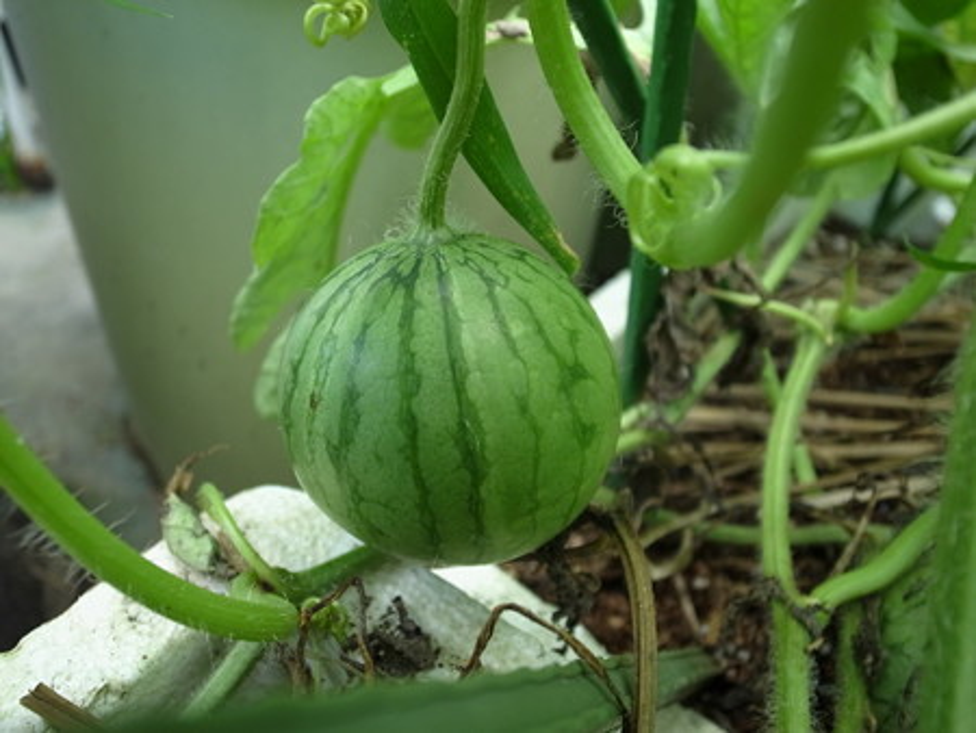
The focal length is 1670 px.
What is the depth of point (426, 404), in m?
0.388
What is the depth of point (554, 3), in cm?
40.1
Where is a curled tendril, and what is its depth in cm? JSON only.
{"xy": [671, 196], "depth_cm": 37.9}
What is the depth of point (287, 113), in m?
0.631
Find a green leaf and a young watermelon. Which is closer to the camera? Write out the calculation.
Green leaf: at (311, 200), depth ≈ 50.0 cm
Young watermelon: at (447, 397), depth ≈ 38.8 cm
Compare the depths: 38.8 < 50.0
Answer: young watermelon
